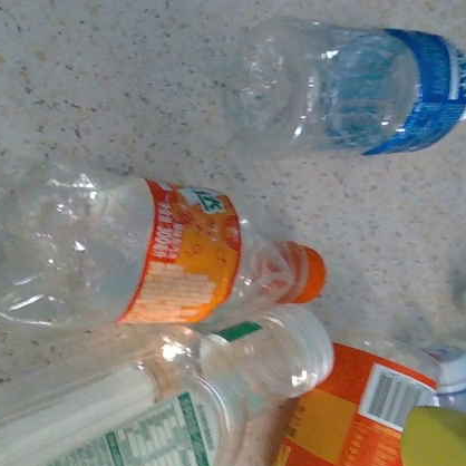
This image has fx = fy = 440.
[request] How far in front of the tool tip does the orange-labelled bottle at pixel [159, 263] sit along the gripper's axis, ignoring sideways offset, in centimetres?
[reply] 6.4 centimetres
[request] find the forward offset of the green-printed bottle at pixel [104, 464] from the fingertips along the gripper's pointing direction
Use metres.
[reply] 0.023 metres
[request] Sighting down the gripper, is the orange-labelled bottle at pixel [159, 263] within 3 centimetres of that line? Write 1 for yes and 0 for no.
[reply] 1
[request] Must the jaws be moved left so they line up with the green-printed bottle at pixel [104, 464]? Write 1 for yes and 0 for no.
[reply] 1
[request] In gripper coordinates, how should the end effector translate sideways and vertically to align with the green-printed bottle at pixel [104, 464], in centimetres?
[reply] left 2.5 centimetres; down 4.1 centimetres
